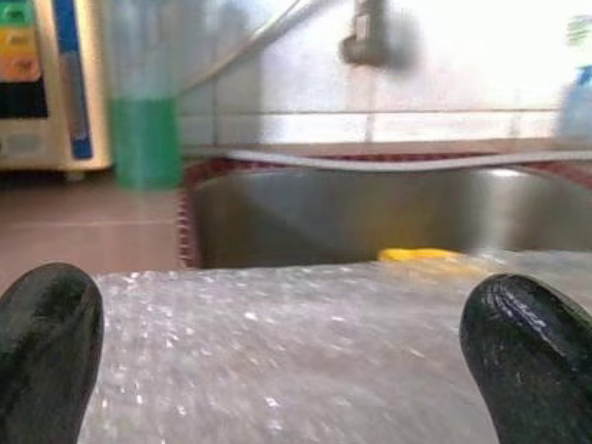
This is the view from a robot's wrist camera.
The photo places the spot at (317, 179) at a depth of 24.9 in.
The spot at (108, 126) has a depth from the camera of 19.3 in.
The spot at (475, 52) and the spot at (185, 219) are 17.7 in apart.
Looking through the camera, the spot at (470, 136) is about 29.5 in away.
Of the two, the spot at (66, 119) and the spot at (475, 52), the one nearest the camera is the spot at (66, 119).
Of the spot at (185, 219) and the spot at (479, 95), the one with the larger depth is the spot at (479, 95).
